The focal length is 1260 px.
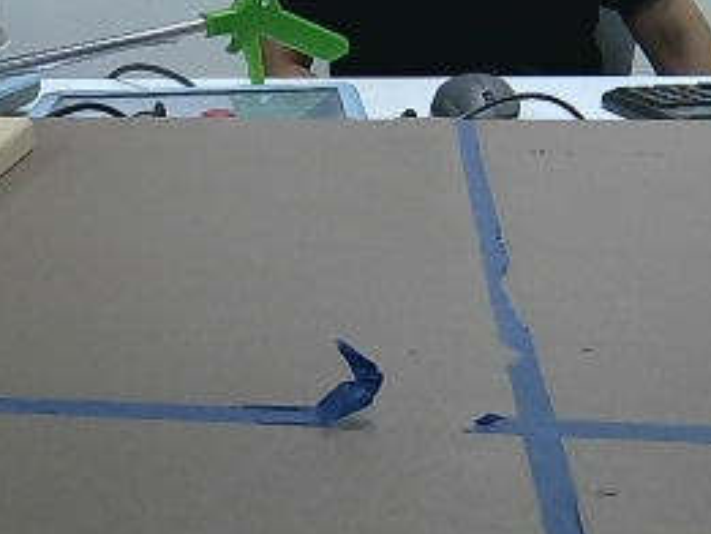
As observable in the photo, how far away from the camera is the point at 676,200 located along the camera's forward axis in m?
0.59

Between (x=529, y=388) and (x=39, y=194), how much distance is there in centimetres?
28.8

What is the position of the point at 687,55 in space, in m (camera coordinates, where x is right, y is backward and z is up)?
(0.421, -1.708, 0.271)

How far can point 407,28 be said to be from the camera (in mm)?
1698

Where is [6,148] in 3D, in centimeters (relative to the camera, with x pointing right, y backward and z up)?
(-17.3, -61.4, 6.0)

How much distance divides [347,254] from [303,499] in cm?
19.7

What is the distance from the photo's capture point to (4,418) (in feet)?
1.17

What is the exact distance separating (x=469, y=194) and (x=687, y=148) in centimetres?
14.5

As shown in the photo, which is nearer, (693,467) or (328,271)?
(693,467)

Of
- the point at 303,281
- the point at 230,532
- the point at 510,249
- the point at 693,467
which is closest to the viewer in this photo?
the point at 230,532

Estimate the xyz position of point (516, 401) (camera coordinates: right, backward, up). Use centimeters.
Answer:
(4.6, -38.0, -4.0)

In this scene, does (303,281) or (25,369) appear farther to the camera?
(303,281)

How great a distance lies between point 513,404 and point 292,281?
124 millimetres

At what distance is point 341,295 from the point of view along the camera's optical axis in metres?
0.46

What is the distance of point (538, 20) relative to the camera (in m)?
1.70

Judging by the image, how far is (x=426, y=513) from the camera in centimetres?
31.7

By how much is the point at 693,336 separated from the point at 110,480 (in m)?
0.21

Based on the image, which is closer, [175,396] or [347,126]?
[175,396]

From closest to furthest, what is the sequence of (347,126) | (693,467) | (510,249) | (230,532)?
(230,532), (693,467), (510,249), (347,126)

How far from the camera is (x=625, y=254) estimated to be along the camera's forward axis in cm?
51.3

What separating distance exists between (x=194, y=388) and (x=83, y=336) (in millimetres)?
57

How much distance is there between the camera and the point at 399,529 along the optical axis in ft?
1.01

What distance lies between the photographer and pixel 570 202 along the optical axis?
1.914 ft
